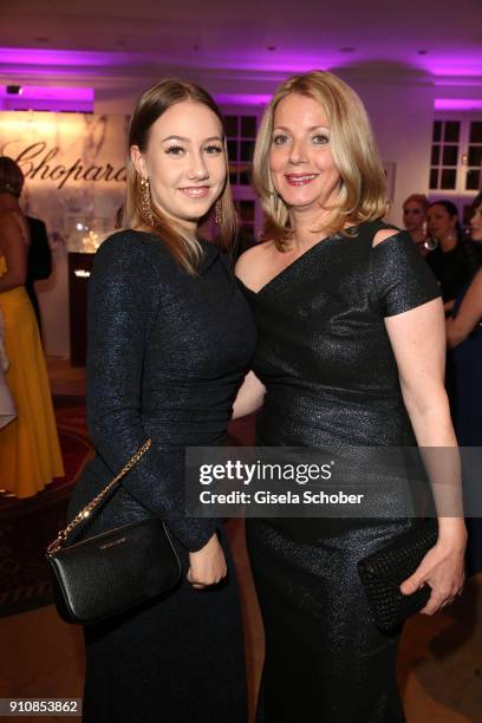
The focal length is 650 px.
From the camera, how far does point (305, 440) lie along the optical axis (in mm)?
1555

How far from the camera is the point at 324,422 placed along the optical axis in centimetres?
153

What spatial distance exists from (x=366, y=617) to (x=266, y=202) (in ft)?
3.62

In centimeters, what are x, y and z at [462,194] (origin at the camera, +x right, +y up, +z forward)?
(318, 240, 938)

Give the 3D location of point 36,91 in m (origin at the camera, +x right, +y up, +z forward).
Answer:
(-2.69, 3.55, 8.58)

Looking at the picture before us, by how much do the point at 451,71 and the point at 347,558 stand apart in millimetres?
8459

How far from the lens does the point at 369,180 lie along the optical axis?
61.6 inches

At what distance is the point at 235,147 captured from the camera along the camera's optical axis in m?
9.20

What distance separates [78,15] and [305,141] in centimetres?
602

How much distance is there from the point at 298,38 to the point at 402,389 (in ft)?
22.1

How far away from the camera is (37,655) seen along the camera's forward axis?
2551 millimetres

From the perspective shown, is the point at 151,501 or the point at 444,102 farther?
the point at 444,102

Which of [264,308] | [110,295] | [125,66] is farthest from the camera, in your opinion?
[125,66]

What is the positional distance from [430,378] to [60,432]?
4.46 meters

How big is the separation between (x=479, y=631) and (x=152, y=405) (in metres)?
2.10

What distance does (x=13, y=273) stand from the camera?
390cm

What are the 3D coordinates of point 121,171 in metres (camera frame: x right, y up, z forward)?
(-1.52, 2.40, 8.28)

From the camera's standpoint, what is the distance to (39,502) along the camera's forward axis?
397 centimetres

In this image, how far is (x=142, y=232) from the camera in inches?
56.0

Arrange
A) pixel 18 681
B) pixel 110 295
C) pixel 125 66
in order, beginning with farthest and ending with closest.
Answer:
pixel 125 66
pixel 18 681
pixel 110 295

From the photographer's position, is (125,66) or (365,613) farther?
(125,66)

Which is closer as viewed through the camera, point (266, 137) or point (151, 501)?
point (151, 501)

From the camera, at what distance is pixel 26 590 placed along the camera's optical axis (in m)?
3.04
